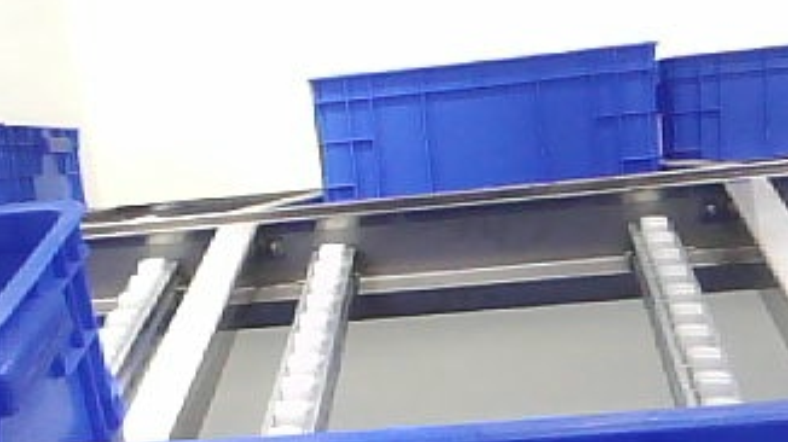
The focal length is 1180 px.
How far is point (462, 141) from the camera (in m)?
1.415
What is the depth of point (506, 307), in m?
1.087
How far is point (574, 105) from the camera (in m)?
1.391
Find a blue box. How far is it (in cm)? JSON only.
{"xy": [547, 117], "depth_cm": 139.8}
